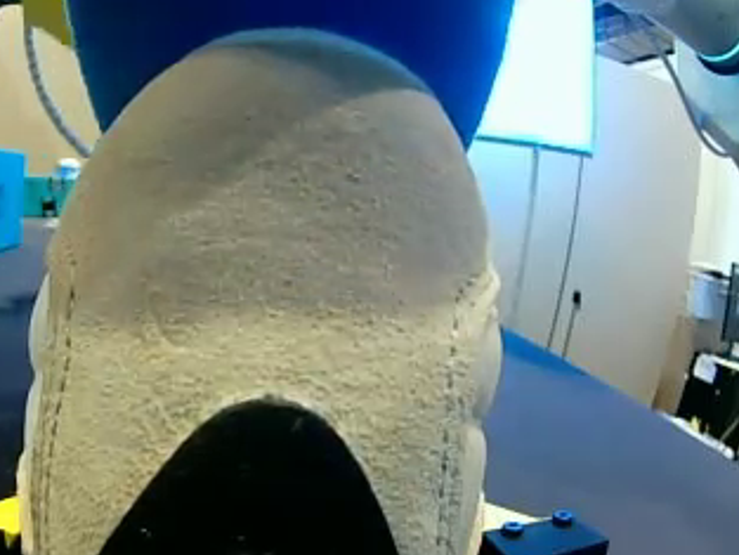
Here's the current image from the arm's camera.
### Please report the distance between the lens and the surface at (327, 140).
[A] 11 centimetres
[B] 7 centimetres
[B] 7 centimetres

### Assess if the surface at (345, 376) is at a larger distance from the camera than the surface at (539, 135).
[A] No
[B] Yes
[A] No

### So how far away from us is the surface at (345, 395) in this picture?
[A] 1 centimetre
[B] 6 centimetres
[C] 13 centimetres
[D] 3 centimetres
[B] 6 centimetres

### Camera distance of the surface at (67, 246)?
[A] 3 centimetres
[B] 6 centimetres
[B] 6 centimetres

### i need the depth for the surface at (629, 336)
[A] 156 centimetres
[B] 246 centimetres
[B] 246 centimetres

### What's the distance from my viewpoint to the surface at (149, 239)?
[A] 4 centimetres
[B] 9 centimetres
[C] 6 centimetres
[D] 3 centimetres
[C] 6 centimetres

### I want to know how far the surface at (629, 336) is from the surface at (345, 376).
[A] 192 centimetres
[B] 605 centimetres
[C] 413 centimetres
[D] 282 centimetres
[D] 282 centimetres

